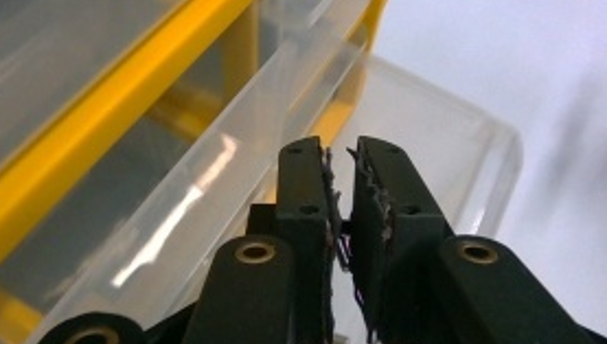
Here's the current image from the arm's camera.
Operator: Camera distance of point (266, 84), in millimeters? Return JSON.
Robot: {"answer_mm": 153}
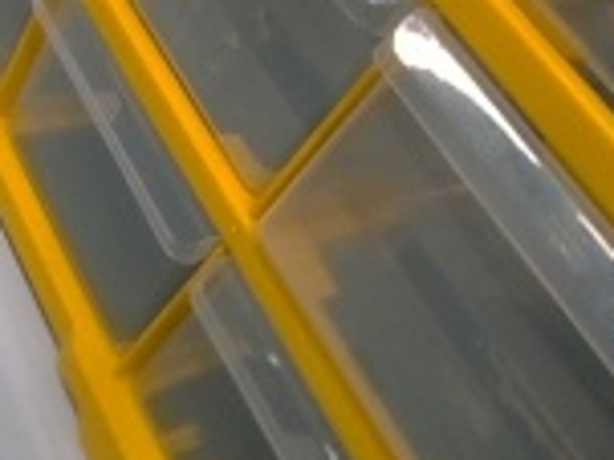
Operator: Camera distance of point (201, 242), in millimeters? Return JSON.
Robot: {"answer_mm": 260}
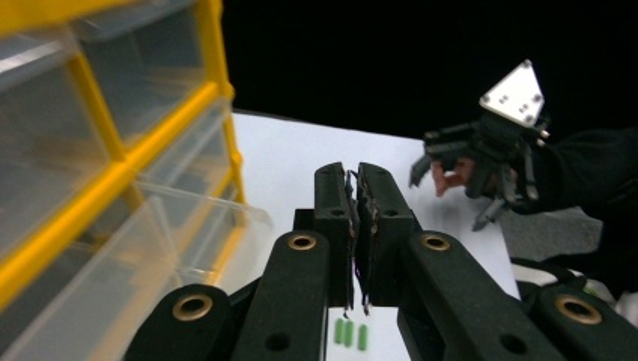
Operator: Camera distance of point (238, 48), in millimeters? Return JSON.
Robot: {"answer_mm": 715}
